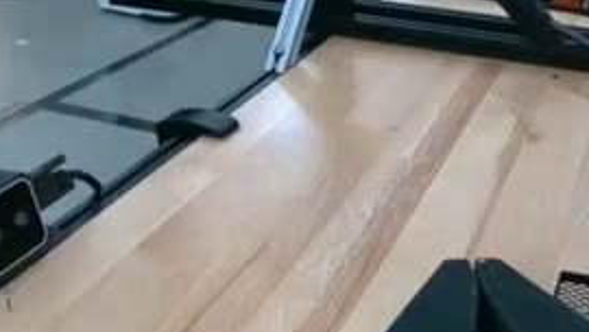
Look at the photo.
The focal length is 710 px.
<question>What is the depth value of the spot at pixel 166,289, in millimetres? Leave out the unit.</question>
<answer>389</answer>
<question>Tell me the distance from the viewpoint to the spot at pixel 446,20. Use millimetres. Leave out the unit.</question>
<answer>696</answer>
<question>How far apart are the spot at pixel 166,289 and the spot at pixel 446,20 in real space, point to point, in millimetres? Leave out the unit.</question>
<answer>433</answer>
<question>Estimate the distance between the camera and the spot at pixel 579,57. Use millimetres. Leave out the unit.</question>
<answer>614</answer>
<question>Say whether the spot at pixel 44,29 is located less than 7000mm from the camera that shot this. True or false?</question>
<answer>true</answer>
<question>what is distance between the spot at pixel 44,29 and the spot at pixel 53,9
Use millimetres. Leave out the unit.</question>
<answer>290</answer>
